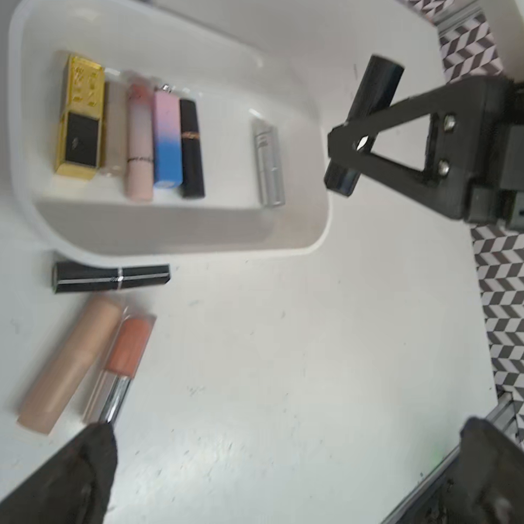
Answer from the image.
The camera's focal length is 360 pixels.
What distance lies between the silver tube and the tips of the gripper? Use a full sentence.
The silver tube is located 30.1cm from the end effector's fingertips.
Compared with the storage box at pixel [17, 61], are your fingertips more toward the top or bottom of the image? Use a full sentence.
The fingertips are closer to the bottom edge than the storage box at pixel [17, 61].
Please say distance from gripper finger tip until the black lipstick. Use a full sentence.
The distance from the fingertips to the black lipstick is 17.8cm.
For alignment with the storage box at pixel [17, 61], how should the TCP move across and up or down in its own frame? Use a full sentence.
It's 14.5cm to the left and 7.2cm up in the gripper's frame.
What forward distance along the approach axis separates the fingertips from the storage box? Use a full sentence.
Counting only the direction the gripper points, the storage box is ahead of the jaw tips by 16.3cm.
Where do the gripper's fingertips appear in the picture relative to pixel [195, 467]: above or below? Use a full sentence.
In the picture, the gripper's fingertips are above pixel [195, 467].
